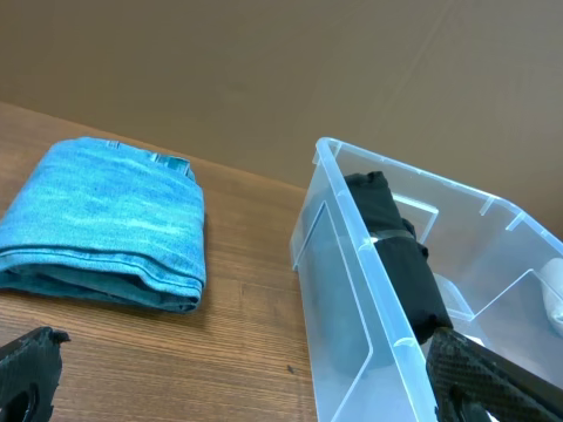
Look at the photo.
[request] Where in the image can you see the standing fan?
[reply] No standing fan in this image.
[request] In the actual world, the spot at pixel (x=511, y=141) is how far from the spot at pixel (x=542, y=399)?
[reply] 26.3 in.
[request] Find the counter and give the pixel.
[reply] (x=249, y=240)
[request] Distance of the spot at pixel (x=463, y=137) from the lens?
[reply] 24.5 in.
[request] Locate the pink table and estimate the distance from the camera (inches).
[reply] Not in frame.
